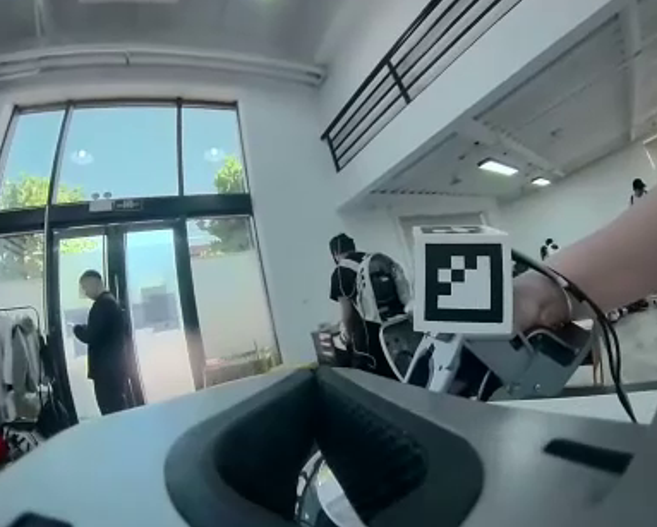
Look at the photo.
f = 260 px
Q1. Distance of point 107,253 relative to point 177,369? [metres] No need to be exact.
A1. Around 2.0 m.

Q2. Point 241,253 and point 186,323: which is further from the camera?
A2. It's point 241,253.

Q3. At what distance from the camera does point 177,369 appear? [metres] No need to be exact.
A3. Maybe 3.2 m.

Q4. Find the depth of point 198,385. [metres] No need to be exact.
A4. 3.3 m or so.

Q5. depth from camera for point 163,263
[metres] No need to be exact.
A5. Depth: 3.4 m.

